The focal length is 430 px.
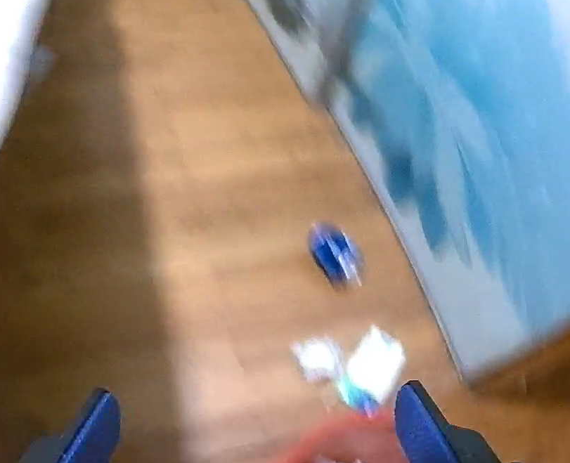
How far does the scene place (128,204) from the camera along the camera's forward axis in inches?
32.07

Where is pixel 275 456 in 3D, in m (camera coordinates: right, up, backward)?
(-0.011, -0.352, -0.617)

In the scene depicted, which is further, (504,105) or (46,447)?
(504,105)

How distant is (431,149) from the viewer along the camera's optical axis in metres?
0.772

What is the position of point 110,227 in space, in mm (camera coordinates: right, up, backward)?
(-328, 14, -777)

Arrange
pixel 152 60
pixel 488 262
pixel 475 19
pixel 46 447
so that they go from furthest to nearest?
pixel 152 60 > pixel 488 262 > pixel 475 19 > pixel 46 447

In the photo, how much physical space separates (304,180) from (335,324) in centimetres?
33.9

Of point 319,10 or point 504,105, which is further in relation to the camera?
point 319,10

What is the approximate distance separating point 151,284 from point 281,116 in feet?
1.810

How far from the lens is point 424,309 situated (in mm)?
842

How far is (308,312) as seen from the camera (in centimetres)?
77.6

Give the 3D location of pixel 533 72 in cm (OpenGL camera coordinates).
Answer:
(35.6, 23.7, -51.9)

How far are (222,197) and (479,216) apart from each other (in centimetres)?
49.6

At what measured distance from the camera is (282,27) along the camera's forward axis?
1.175m

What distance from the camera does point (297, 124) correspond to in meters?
1.058

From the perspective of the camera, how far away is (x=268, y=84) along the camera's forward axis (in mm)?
1129

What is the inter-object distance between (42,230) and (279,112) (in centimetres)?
62.7

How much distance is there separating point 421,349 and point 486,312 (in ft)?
0.512

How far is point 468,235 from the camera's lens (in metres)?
0.717

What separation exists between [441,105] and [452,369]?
499 mm

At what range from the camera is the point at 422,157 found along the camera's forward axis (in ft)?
2.620

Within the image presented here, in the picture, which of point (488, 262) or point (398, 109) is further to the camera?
point (398, 109)

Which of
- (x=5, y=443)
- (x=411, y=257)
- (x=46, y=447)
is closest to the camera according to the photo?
(x=46, y=447)
